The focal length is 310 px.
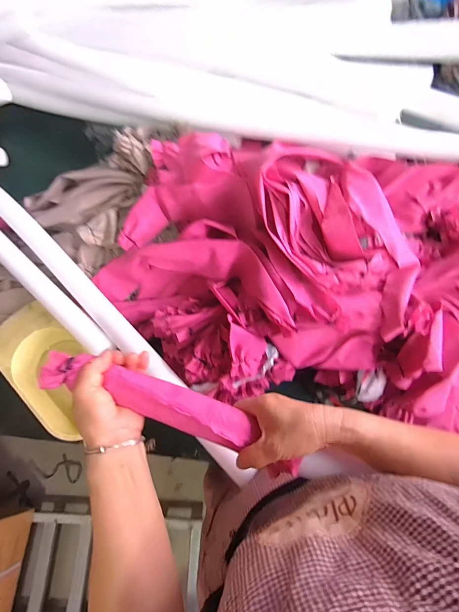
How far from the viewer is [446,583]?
7.22 inches

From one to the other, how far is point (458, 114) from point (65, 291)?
0.839 metres

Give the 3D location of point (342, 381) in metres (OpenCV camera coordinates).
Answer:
(0.211, 0.140, 0.583)

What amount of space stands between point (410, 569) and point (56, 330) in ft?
2.046

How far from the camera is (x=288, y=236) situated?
553mm

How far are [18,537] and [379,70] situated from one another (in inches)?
63.97

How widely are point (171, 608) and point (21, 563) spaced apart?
1081mm

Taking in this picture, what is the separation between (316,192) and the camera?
1.830 feet

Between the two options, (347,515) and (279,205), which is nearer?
(347,515)

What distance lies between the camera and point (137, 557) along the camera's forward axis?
0.308 meters

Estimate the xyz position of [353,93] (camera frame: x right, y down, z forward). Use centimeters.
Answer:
(27.9, -47.9, 70.6)

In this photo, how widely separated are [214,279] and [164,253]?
107mm

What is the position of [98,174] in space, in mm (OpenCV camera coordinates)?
(-302, -302, 723)

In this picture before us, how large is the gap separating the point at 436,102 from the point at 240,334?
612mm

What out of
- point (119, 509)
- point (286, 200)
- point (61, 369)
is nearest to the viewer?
point (119, 509)

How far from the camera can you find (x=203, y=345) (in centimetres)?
55.7

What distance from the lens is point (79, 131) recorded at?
2.757ft

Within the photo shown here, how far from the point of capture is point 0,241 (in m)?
0.649

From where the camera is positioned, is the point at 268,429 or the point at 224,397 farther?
the point at 224,397

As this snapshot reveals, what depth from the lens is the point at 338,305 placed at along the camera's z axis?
0.519 meters

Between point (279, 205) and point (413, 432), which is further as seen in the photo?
point (279, 205)

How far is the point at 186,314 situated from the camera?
59.2cm

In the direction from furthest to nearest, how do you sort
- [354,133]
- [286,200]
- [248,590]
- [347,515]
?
[354,133] > [286,200] > [347,515] > [248,590]
